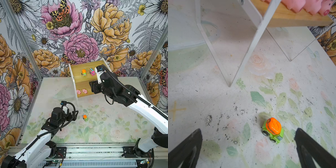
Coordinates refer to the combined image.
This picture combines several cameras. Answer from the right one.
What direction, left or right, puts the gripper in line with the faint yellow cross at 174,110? I'd say left.
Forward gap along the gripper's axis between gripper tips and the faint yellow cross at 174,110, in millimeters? 66 millimeters forward.
